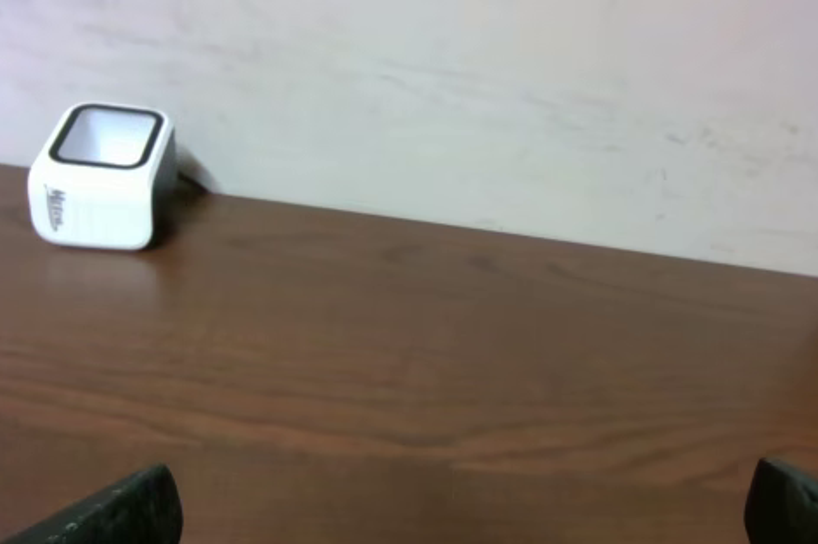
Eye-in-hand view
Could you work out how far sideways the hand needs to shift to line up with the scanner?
270 mm to the left
